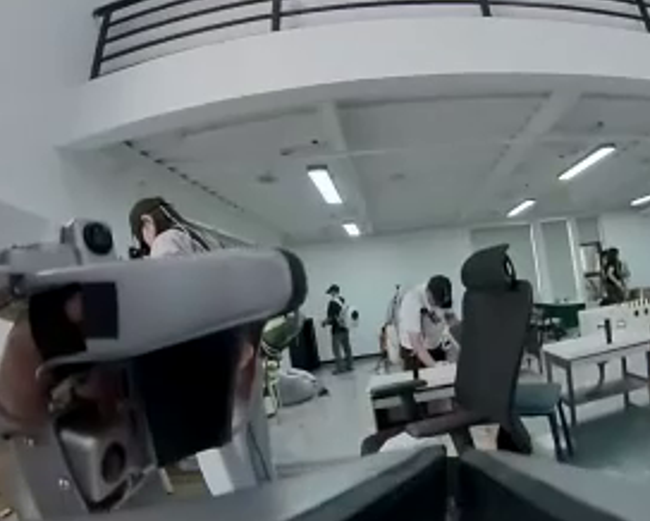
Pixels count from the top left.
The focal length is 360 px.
How far apart are pixel (474, 278) and pixel (218, 111) in real space, point to point?
(A) 8.88 meters
(B) 4.24 meters
(C) 2.02 meters
Answer: (C)
How far is pixel (510, 68) located from pixel (524, 108)?
(A) 0.50 meters
(B) 1.06 meters
(C) 0.11 meters
(D) 0.24 meters
Answer: (B)
From the camera, how far is pixel (562, 84)?
(A) 2.04 meters
(B) 1.06 meters
Answer: (A)
Is it the case that pixel (474, 278) lies farther from the camera than pixel (218, 111)?
(A) Yes
(B) No
Answer: (B)
Between pixel (510, 68) and pixel (524, 108), which is at greater depth?
(A) pixel (510, 68)
(B) pixel (524, 108)
Answer: (B)
